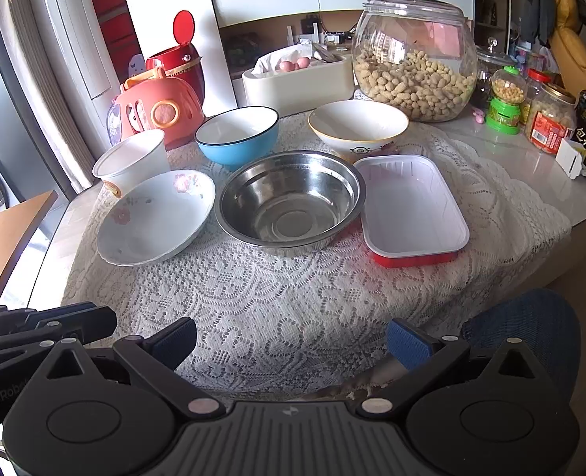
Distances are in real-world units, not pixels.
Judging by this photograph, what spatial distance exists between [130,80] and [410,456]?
713mm

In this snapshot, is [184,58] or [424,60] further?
[184,58]

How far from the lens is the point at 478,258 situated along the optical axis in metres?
0.290

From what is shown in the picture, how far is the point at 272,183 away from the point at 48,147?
1552 millimetres

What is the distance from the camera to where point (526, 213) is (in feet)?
1.110

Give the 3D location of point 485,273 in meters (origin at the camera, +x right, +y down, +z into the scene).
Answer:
(0.224, 0.039, 0.289)

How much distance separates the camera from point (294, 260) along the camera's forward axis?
336mm

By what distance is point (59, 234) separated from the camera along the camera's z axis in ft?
3.823

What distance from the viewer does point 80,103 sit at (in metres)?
1.214

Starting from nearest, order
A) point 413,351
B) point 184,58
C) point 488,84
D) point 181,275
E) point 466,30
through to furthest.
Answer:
point 413,351
point 181,275
point 466,30
point 488,84
point 184,58

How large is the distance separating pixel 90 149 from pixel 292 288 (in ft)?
5.792

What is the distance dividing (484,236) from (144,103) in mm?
627

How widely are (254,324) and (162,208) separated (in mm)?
258

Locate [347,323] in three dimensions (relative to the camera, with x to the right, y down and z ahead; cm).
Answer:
(5.3, 8.3, 27.5)

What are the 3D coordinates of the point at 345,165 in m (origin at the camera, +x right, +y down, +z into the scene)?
(0.064, -0.089, 0.352)

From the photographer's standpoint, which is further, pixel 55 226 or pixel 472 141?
pixel 55 226

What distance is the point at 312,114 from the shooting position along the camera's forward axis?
1.457 feet

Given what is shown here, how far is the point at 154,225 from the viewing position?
16.07 inches

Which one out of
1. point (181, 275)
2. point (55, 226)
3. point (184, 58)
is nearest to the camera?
point (181, 275)

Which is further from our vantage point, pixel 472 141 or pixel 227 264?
pixel 472 141

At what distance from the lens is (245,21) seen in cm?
129.6

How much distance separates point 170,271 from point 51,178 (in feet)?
4.975

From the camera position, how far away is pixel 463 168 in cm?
40.4
